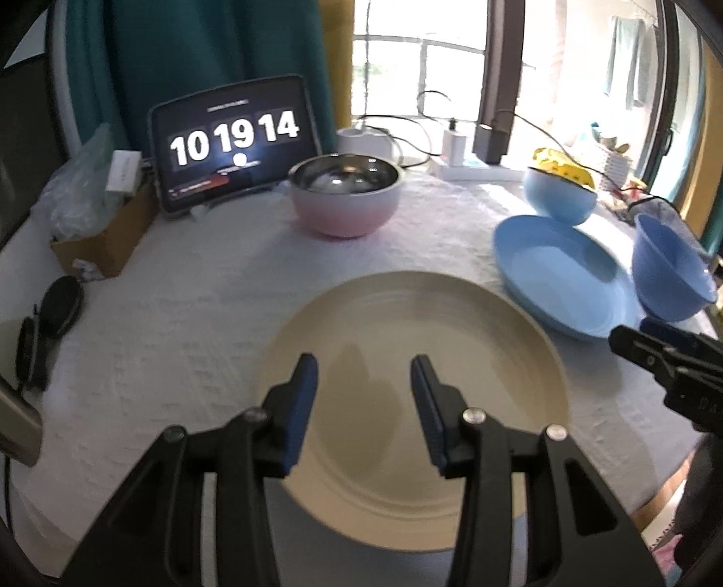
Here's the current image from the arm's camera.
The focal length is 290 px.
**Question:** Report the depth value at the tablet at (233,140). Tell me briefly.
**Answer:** Close to 0.331 meters.

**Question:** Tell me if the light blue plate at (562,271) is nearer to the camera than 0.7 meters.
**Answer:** Yes.

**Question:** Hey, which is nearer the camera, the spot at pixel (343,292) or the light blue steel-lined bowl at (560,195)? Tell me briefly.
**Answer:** the spot at pixel (343,292)

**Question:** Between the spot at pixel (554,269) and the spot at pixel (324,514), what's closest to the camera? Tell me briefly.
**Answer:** The closer one is the spot at pixel (324,514).

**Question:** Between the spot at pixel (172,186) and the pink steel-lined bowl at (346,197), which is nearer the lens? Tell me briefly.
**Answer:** The pink steel-lined bowl at (346,197).

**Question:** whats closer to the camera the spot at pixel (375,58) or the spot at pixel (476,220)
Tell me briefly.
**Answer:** Should be the spot at pixel (476,220).

